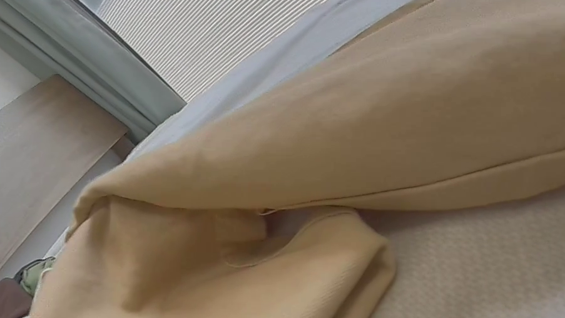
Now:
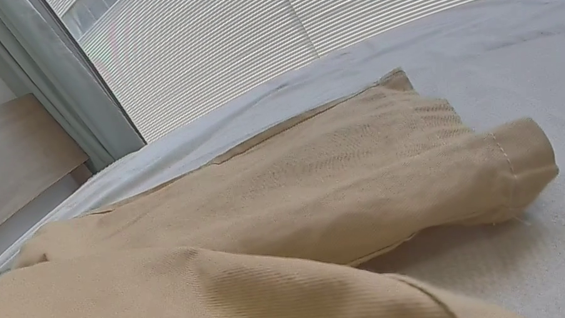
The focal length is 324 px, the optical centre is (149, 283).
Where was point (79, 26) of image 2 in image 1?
[90, 2]
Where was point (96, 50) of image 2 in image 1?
[114, 20]
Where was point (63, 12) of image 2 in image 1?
out of view
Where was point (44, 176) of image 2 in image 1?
[87, 155]
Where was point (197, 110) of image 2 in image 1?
[236, 58]
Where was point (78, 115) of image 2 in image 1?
[110, 86]
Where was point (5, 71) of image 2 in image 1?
[26, 57]
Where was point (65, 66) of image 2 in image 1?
[86, 37]
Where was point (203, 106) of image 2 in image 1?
[241, 52]
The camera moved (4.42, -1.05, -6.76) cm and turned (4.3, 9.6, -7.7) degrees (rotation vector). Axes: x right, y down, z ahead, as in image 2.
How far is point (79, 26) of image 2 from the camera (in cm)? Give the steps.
Match in image 1: (90, 2)
Lens distortion: too large to triangulate
Depth by eye ≈ 109.6 cm
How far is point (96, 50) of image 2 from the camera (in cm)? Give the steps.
Match in image 1: (114, 20)
Lens distortion: too large to triangulate
Depth by eye ≈ 113.6 cm
